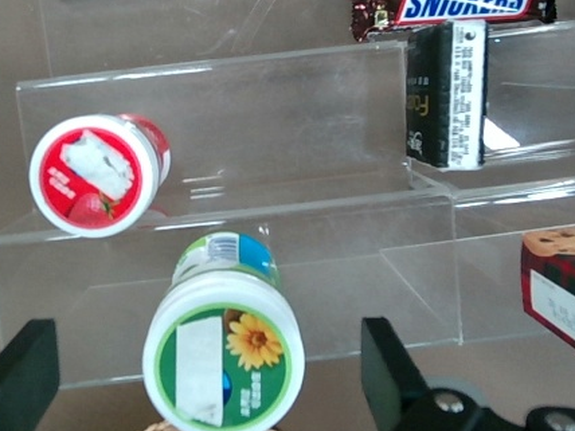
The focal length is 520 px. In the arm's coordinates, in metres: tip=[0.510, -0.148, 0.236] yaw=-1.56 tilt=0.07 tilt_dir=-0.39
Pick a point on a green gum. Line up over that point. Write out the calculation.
Green gum: at (223, 357)
Where the gripper would land: (213, 307)
Offset right in the image ≈ 0.003 m
Offset up in the image ≈ -0.017 m
Image right, in the arm's axes = (cos(yaw), sin(yaw)) = (cos(-1.56), sin(-1.56)) = (0.011, -1.000)
Image up, in the arm's axes = (-sin(yaw), cos(yaw)) = (1.000, 0.011)
Move = offset right * image right + offset up * image up = 0.003 * (0.011, -1.000) + (-0.017) * (1.000, 0.011) = (-0.017, -0.003) m
New position = tip + move = (0.510, -0.148) + (-0.017, -0.003) = (0.493, -0.151) m
Length of the move = sqrt((-0.017)^2 + (-0.003)^2) = 0.017 m
Already lined up (within 0.02 m)? 0.017 < 0.02, so yes
